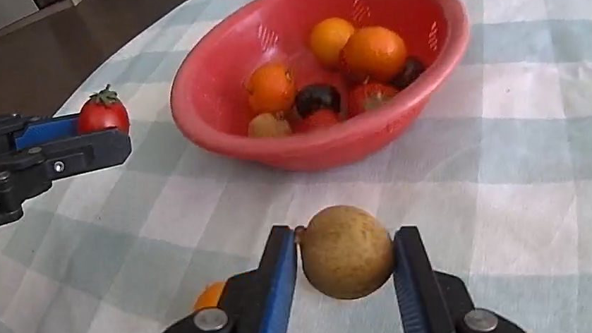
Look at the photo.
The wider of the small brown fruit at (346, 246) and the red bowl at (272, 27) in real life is the red bowl.
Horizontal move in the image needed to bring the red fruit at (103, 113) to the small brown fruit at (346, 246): right.
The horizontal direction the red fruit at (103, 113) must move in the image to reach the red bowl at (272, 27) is right.
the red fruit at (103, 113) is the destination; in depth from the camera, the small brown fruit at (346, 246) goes farther
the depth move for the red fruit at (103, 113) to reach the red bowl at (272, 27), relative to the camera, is farther
